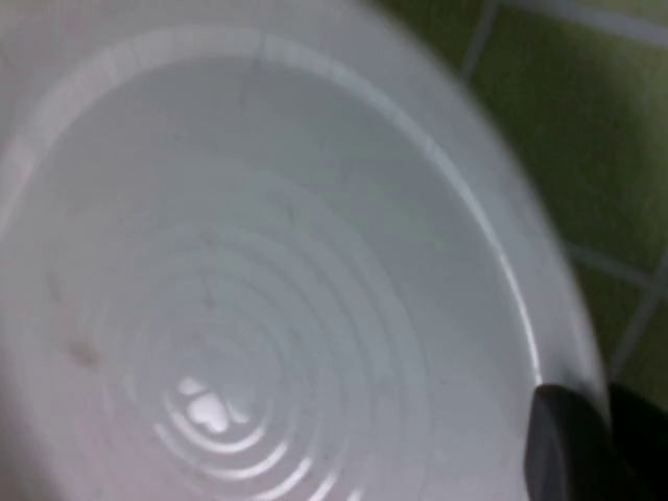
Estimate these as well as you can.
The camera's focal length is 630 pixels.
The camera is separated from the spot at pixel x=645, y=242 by 119 millimeters.
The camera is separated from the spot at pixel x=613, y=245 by 121 millimeters.
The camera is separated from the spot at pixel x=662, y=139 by 115 millimeters.
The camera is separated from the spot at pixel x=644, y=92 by 116 millimeters.
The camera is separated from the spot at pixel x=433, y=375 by 141 millimeters.
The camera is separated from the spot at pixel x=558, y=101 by 123 millimeters.
